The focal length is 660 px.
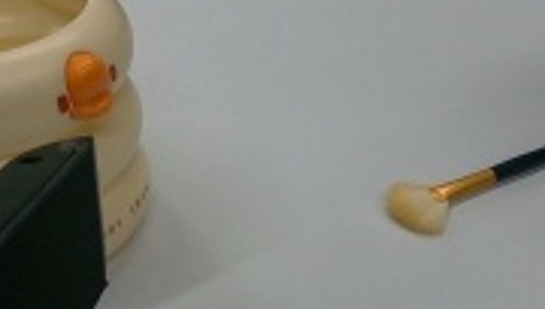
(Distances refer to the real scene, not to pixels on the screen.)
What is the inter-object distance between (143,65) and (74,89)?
7.63 inches

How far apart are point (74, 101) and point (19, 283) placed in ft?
0.470

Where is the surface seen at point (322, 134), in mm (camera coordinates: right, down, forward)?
(26, -10, 341)

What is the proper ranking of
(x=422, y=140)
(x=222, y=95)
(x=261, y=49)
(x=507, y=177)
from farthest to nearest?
1. (x=261, y=49)
2. (x=222, y=95)
3. (x=422, y=140)
4. (x=507, y=177)

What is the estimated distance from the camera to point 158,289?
0.844 ft

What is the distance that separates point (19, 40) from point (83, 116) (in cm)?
8.3

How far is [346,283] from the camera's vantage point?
26.1 centimetres

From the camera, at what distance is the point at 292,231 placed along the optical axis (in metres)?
0.285

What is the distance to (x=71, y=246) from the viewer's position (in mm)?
87

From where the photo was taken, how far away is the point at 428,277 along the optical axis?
264mm

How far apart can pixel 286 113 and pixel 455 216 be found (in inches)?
4.37

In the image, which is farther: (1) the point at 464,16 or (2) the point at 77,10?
(1) the point at 464,16

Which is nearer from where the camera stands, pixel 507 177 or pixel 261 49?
pixel 507 177

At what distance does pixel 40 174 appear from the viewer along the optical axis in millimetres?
84

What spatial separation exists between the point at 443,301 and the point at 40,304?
20.1 cm

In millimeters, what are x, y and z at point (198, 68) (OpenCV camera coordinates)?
(-44, -52, 395)

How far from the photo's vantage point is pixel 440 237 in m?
0.282

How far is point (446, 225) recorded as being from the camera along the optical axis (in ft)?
0.945

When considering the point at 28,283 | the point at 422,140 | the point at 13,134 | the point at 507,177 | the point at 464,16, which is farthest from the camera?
the point at 464,16

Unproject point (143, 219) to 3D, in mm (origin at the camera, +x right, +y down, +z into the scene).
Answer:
(-55, 28, 290)

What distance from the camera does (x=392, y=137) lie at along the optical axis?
34.0 centimetres

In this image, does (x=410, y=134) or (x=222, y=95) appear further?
(x=222, y=95)

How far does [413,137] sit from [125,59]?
167 mm
